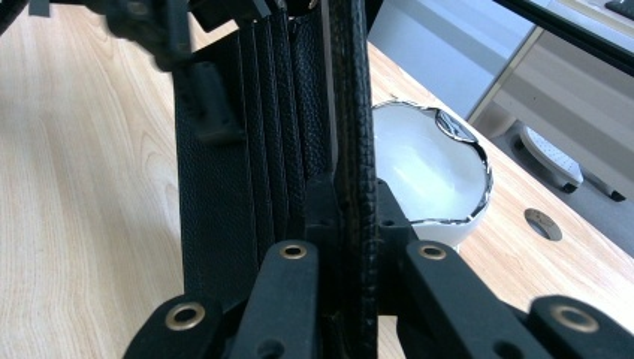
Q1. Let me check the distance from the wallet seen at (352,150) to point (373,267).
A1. 2.7 centimetres

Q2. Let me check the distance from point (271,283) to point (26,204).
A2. 26.2 centimetres

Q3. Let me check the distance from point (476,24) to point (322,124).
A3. 143.0 centimetres

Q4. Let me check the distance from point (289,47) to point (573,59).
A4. 131.1 centimetres

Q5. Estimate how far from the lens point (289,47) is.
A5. 15.2 centimetres

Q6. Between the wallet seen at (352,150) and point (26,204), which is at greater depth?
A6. point (26,204)

